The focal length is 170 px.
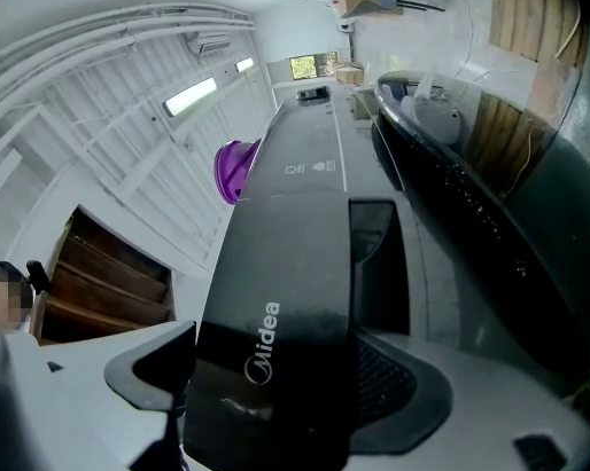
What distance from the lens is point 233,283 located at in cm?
10.4

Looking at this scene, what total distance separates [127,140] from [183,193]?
0.972 metres

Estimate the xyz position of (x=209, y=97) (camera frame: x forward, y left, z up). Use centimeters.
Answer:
(213.2, 126.5, 220.2)

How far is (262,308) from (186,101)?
7.916ft

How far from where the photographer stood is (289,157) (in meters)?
0.152

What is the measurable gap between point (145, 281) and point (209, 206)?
162.3 cm

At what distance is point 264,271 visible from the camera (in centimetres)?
10.6

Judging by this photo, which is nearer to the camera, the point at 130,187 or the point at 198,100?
the point at 130,187

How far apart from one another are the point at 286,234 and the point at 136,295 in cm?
185.8

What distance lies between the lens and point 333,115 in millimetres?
190

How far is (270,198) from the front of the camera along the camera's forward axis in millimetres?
131

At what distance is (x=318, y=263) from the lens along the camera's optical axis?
0.105 meters

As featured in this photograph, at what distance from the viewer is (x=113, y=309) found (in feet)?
2.712

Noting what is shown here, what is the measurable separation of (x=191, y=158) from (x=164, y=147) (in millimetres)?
681

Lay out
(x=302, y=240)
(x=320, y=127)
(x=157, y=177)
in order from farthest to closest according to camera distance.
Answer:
(x=157, y=177) → (x=320, y=127) → (x=302, y=240)

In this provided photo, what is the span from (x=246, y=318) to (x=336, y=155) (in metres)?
0.148

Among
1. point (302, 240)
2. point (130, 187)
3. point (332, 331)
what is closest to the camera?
point (332, 331)

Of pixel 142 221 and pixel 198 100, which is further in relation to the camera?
pixel 198 100

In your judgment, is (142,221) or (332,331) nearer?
(332,331)

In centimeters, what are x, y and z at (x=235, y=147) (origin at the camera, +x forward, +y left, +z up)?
(36.4, 13.2, 20.7)

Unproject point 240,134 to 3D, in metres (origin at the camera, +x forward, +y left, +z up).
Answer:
(3.440, 1.150, 2.261)

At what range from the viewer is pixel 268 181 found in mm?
140

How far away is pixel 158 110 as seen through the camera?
126.0cm
